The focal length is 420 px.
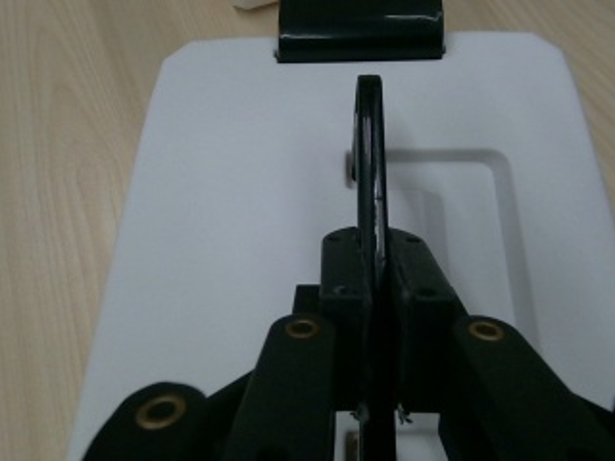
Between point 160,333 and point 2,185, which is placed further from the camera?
point 2,185

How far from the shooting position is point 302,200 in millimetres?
150

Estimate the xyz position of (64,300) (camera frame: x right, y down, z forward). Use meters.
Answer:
(-0.101, 0.029, 0.178)

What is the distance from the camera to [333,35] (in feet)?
0.55

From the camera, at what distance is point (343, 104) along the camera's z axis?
6.49 inches

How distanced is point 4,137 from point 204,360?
173 mm

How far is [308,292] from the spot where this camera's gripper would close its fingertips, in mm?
28

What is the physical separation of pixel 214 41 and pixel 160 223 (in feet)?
0.28

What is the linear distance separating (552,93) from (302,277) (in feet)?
0.40

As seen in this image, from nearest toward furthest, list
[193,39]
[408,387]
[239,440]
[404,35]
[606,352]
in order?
1. [239,440]
2. [408,387]
3. [606,352]
4. [404,35]
5. [193,39]

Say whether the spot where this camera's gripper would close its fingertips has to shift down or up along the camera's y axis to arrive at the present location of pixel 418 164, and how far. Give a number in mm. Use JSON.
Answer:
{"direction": "up", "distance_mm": 32}

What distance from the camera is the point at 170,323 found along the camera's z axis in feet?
0.45

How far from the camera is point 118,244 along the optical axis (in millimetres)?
153

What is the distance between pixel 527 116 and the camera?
0.510 ft

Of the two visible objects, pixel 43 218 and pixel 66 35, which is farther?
pixel 66 35

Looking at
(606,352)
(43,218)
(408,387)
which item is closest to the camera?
(408,387)

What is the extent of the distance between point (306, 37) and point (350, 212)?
0.08 m

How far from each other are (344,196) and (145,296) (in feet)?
0.25

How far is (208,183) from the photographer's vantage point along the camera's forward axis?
15.9 cm

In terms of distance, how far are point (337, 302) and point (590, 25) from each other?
0.22 meters

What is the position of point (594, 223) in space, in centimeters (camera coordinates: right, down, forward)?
(10.0, -0.2, 13.9)

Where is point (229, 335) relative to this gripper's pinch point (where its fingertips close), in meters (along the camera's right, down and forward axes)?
(-0.038, 0.025, 0.016)

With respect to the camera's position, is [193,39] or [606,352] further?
[193,39]

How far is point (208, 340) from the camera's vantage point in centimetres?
12.5

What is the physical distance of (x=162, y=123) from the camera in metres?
0.17

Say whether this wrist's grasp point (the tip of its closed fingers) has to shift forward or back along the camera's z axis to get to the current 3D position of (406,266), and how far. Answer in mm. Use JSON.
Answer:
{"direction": "back", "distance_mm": 27}

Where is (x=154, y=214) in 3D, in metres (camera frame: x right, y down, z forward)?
(-0.056, -0.006, 0.157)
